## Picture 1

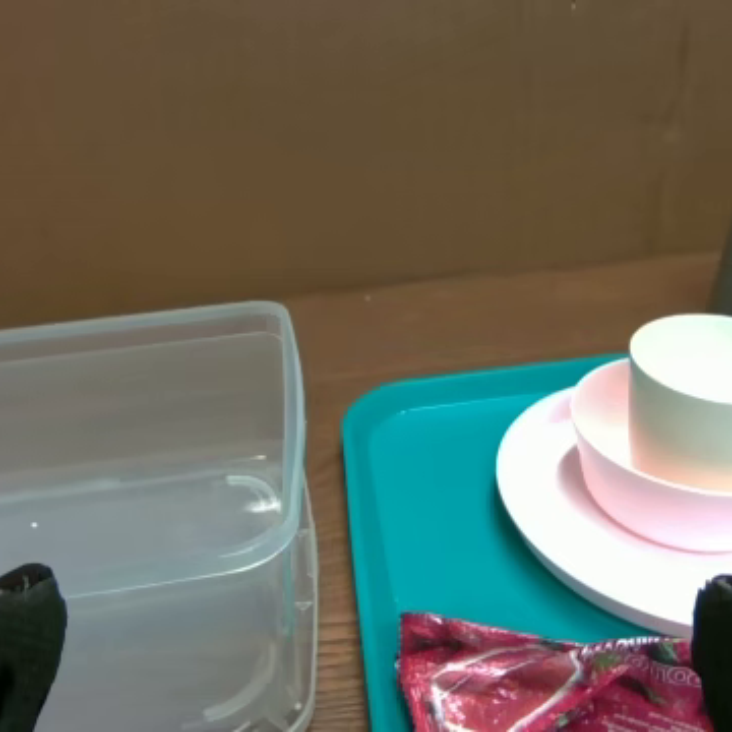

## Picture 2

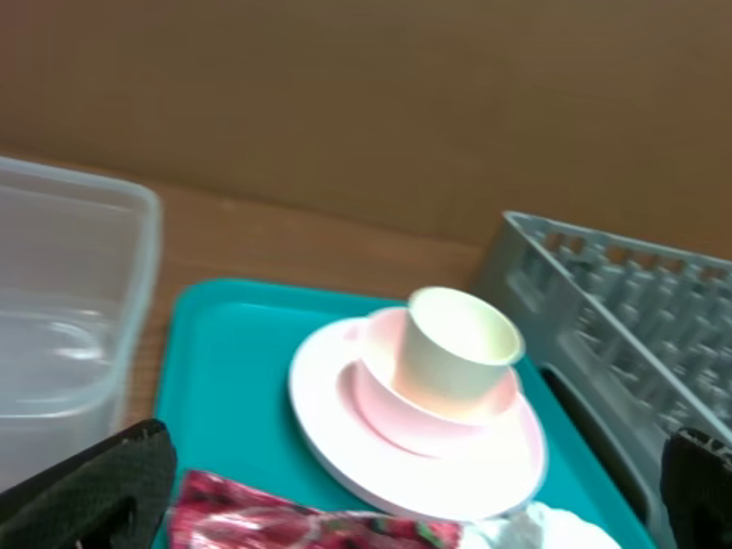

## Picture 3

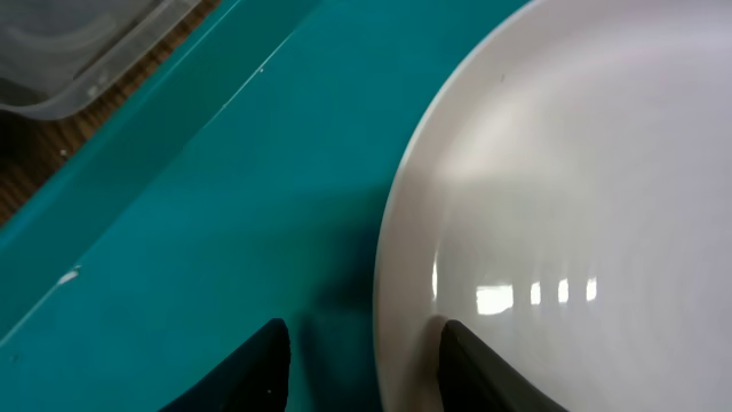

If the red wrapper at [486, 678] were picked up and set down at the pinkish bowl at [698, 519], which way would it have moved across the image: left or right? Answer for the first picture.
right
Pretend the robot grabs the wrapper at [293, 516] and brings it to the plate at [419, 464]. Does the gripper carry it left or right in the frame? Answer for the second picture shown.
right
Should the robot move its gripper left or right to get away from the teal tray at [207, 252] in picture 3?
right
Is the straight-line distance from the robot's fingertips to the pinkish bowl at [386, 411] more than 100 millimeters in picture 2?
yes
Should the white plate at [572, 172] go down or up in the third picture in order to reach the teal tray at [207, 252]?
down
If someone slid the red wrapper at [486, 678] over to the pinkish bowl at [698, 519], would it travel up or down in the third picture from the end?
up
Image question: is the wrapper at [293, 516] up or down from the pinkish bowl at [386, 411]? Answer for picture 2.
down
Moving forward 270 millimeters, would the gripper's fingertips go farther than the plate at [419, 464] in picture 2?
yes
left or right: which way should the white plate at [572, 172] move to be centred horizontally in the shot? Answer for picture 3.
left
